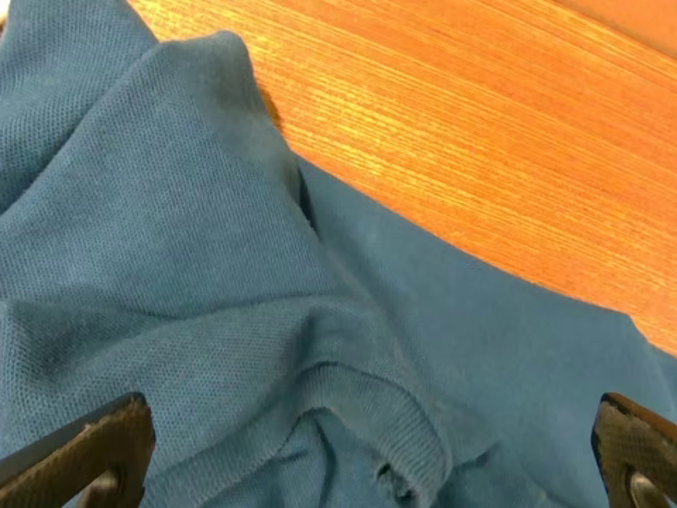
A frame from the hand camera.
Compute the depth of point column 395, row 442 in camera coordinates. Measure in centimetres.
Roughly 14.7cm from the viewpoint.
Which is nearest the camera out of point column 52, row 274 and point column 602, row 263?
It's point column 52, row 274.
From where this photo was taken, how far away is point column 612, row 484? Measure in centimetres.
Maybe 8.4cm.
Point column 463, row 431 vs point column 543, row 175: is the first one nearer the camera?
yes
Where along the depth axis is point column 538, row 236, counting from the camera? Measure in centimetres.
Roughly 22.9cm.
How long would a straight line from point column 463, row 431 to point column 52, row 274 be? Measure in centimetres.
About 16.2cm apart.
